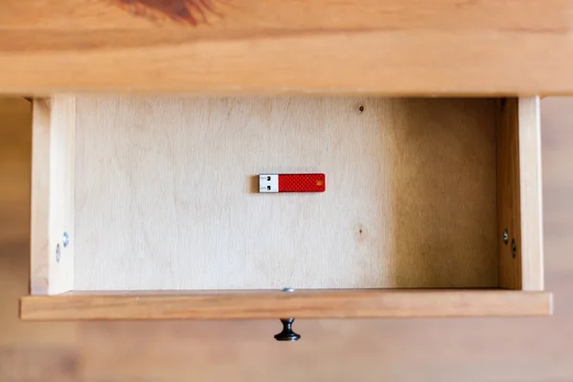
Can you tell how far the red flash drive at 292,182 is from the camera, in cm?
79.7 centimeters
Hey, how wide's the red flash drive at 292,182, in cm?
1.1 centimeters
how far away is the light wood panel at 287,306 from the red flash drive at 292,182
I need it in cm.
11.5 centimeters
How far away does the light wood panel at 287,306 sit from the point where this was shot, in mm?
707 millimeters
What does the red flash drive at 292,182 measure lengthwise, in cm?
4.3 centimeters
